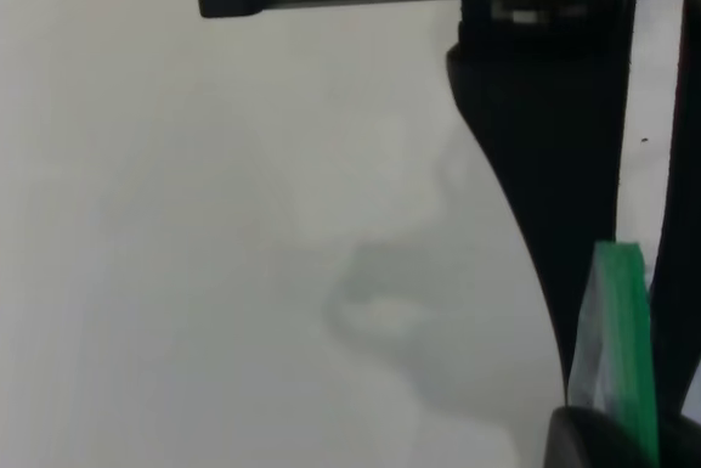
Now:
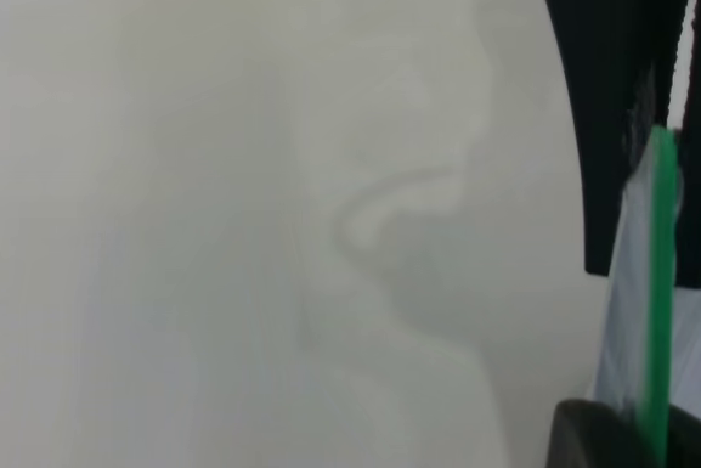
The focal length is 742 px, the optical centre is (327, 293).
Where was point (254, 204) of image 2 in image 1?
[185, 252]
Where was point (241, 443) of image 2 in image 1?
out of view
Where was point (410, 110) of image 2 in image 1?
[334, 132]
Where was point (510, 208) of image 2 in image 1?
[446, 231]
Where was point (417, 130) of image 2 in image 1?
[344, 154]
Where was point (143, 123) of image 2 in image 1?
[63, 176]
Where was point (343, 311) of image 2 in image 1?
[287, 358]
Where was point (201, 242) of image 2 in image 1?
[135, 298]
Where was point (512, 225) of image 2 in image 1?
[449, 249]
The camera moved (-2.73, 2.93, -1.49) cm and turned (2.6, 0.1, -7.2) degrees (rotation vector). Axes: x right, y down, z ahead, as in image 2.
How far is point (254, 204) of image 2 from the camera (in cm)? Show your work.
In image 1: (185, 252)
Lens distortion: small
Without the rotation = (185, 252) rotated by (-2.6, -0.1, 7.2) degrees = (188, 268)
Disparity in x = 188 - 254 = -66 px
Pixels from centre = 188 - 327 = -139 px
Depth = (focal length · move right - pixels from centre · move ahead) / disparity = (742 · (-2.73) - (-139) · (-1.49)) / (-66) = (-2025.66 - 207.11) / (-66) = -2232.77 / (-66) = 33.8 cm
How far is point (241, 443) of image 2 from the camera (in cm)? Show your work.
In image 1: out of view, so can't triangulate
Depth ≈ 30.2 cm
